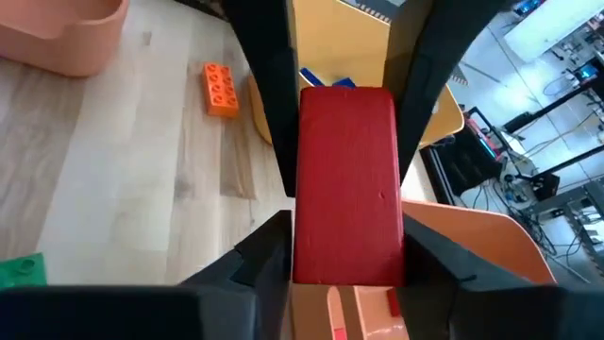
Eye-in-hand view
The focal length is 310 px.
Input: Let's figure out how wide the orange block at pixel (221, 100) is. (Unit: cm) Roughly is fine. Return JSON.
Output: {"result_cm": 4}
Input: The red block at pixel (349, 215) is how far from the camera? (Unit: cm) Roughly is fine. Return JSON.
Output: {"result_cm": 8}
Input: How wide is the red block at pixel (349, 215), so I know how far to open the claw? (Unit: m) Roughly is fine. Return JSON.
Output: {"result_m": 0.03}
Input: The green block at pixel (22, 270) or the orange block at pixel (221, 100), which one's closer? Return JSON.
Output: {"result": "green block"}
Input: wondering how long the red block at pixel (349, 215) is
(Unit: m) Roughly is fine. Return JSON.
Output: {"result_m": 0.06}
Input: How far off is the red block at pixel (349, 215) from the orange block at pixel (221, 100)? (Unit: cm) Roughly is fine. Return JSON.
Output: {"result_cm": 30}
